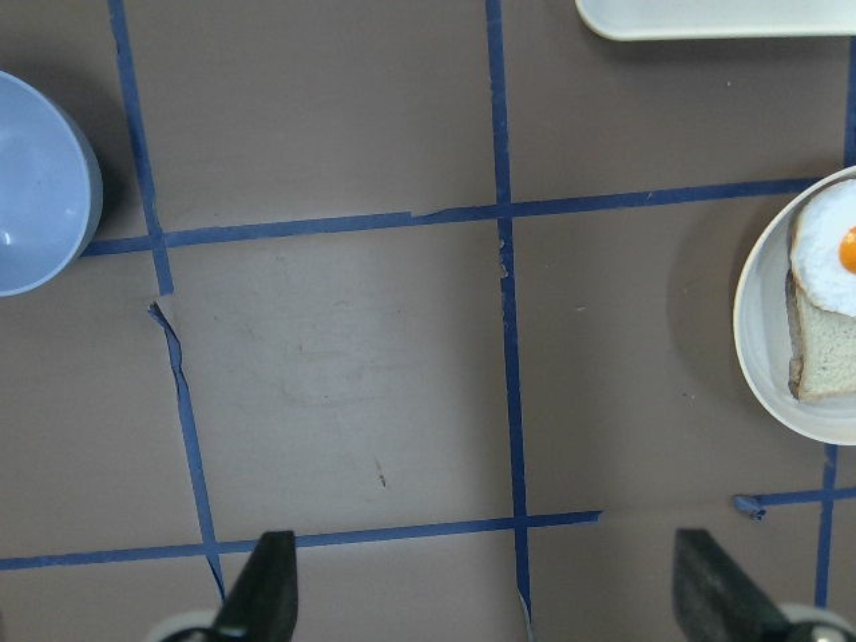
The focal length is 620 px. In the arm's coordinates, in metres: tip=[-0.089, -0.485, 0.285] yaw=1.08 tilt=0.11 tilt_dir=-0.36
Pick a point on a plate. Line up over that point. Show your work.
Plate: pixel (763, 337)
Going straight down, the gripper lands at: (443, 318)
Error right in the picture ~ 0.226 m
Error up in the picture ~ -0.015 m
Picture right, in the arm's axes = (cos(yaw), sin(yaw)) = (cos(1.08), sin(1.08)) = (0.471, 0.882)
Picture up, in the arm's axes = (-sin(yaw), cos(yaw)) = (-0.882, 0.471)
Move = error right * picture right + error up * picture up = 0.226 * (0.471, 0.882) + (-0.015) * (-0.882, 0.471) = (0.120, 0.192) m
Target = tip + move = (-0.089, -0.485) + (0.120, 0.192) = (0.031, -0.293) m
Distance to move = sqrt(0.120**2 + 0.192**2) = 0.226 m
Already lined up (within 0.02 m)? 0.226 >= 0.02, so no
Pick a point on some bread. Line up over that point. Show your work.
Bread: pixel (821, 335)
Going straight down, the gripper lands at: (443, 318)
Error right in the picture ~ 0.263 m
Error up in the picture ~ -0.011 m
Picture right, in the arm's axes = (cos(yaw), sin(yaw)) = (cos(1.08), sin(1.08)) = (0.471, 0.882)
Picture up, in the arm's axes = (-sin(yaw), cos(yaw)) = (-0.882, 0.471)
Move = error right * picture right + error up * picture up = 0.263 * (0.471, 0.882) + (-0.011) * (-0.882, 0.471) = (0.134, 0.227) m
Target = tip + move = (-0.089, -0.485) + (0.134, 0.227) = (0.045, -0.258) m
Distance to move = sqrt(0.134**2 + 0.227**2) = 0.264 m
Already lined up (within 0.02 m)? 0.264 >= 0.02, so no
